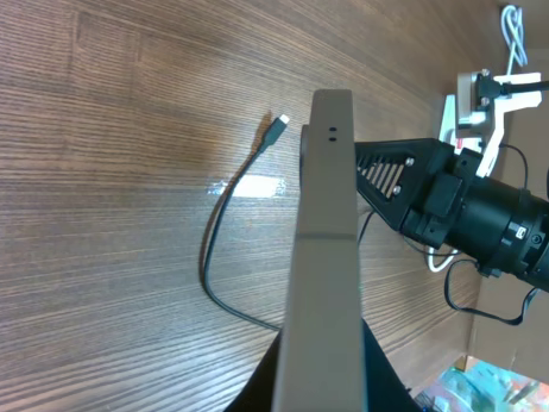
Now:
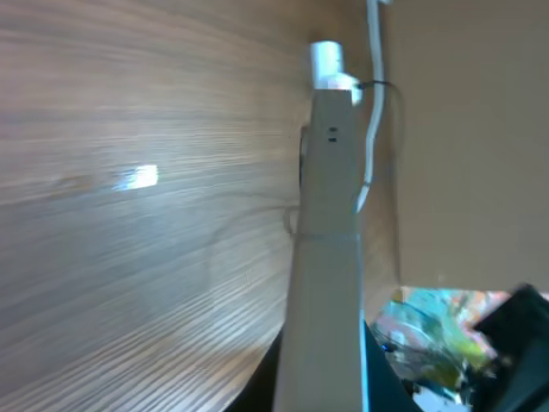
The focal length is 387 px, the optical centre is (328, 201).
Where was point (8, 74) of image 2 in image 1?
[206, 82]
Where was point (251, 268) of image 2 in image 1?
hidden
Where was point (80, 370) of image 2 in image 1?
[181, 348]
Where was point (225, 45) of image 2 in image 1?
[372, 85]
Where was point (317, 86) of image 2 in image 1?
[441, 136]
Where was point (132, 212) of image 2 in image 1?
[259, 218]
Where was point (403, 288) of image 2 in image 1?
[469, 358]
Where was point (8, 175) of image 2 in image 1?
[182, 165]
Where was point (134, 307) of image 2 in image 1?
[236, 305]
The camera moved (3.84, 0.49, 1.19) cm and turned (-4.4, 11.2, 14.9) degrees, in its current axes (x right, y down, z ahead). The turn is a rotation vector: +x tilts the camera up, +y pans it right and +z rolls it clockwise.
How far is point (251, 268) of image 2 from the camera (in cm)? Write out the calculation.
In image 1: hidden, so can't triangulate
Estimated depth ≈ 47.7 cm
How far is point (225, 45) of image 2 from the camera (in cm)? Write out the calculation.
In image 1: (372, 85)
Lens distortion: small
Corrected for the turn = (372, 85) rotated by (4.4, -11.2, -14.9) degrees = (261, 54)
Disparity in x = 261 − 225 = 36 px
Pixels from centre = 261 − 328 = -67 px
Depth = (focal length × move right − pixels from centre × move ahead) / disparity = (387 × 3.84 − (-67) × 1.19) / 36 = (1486.08 − (-79.73)) / 36 = 1565.81 / 36 = 43.5 cm
